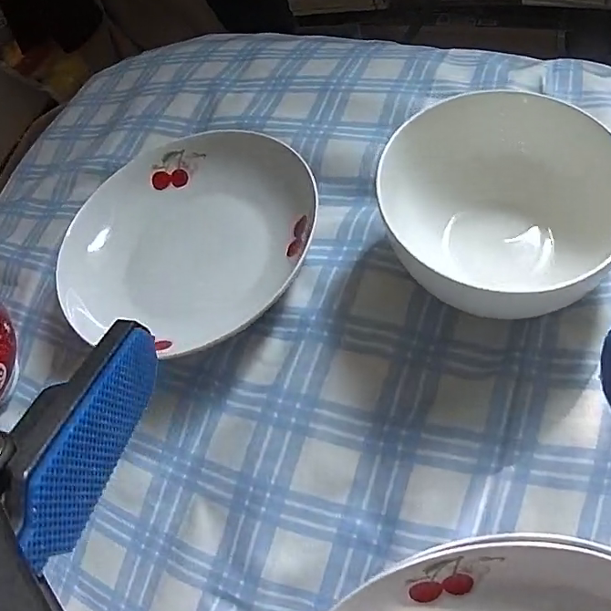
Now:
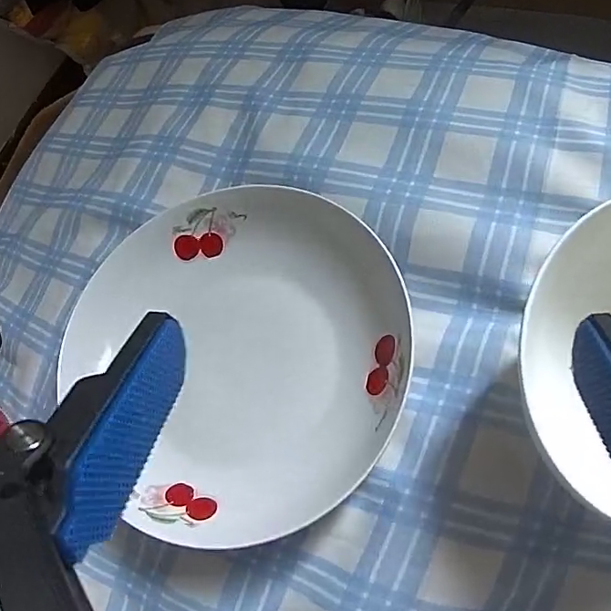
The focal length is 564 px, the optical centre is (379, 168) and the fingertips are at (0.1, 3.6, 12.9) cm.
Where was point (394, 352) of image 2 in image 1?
[306, 226]
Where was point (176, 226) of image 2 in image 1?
[154, 165]
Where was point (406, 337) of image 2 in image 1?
[313, 215]
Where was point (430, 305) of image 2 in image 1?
[336, 201]
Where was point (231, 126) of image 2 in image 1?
[197, 104]
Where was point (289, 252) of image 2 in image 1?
[235, 176]
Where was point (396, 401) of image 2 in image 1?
[304, 254]
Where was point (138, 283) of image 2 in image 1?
[122, 208]
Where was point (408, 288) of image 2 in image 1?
[318, 188]
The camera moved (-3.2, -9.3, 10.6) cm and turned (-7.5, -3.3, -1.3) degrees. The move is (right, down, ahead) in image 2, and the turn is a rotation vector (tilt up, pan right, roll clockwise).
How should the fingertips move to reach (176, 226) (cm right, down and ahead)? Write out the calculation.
Match in image 1: (154, 165)
Lens distortion: large, but it has little effect on this depth
With the camera's turn undone = (154, 165) rotated by (7.5, 3.3, 1.3) degrees = (190, 87)
Parallax in y = 87 - 226 = -139 px
Pixels from centre = 87 - 168 = -81 px
Depth = (focal length × move down - pixels from centre × move ahead) / parallax = (564 × (-9.3) - (-81) × 10.6) / (-139) = (-5245.2 - (-858.6)) / (-139) = -4386.6 / (-139) = 31.6 cm
Right of the camera ≈ -12.0 cm
Down from the camera ≈ 3.4 cm
From the fingertips = (right, down, depth) - fingertips = (-12.0, 3.4, 31.6) - (0.1, 3.6, 12.9) = (-12.1, -0.2, 18.7) cm
Is that point where the fingertips would close? no
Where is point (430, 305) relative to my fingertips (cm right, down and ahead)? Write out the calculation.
Match in image 1: (336, 201)
Lens distortion: small
With the camera's turn undone = (336, 201) rotated by (7.5, 3.3, 1.3) degrees = (369, 126)
Parallax in y = 126 - 305 = -179 px
Pixels from centre = 126 - 168 = -42 px
Depth = (focal length × move down - pixels from centre × move ahead) / parallax = (564 × (-9.3) - (-42) × 10.6) / (-179) = (-5245.2 - (-445.2)) / (-179) = -4800 / (-179) = 26.8 cm
Right of the camera ≈ 2.5 cm
Down from the camera ≈ 6.7 cm
From the fingertips = (right, down, depth) - fingertips = (2.5, 6.7, 26.8) - (0.1, 3.6, 12.9) = (2.4, 3.1, 13.9) cm
Is that point where the fingertips would close? no
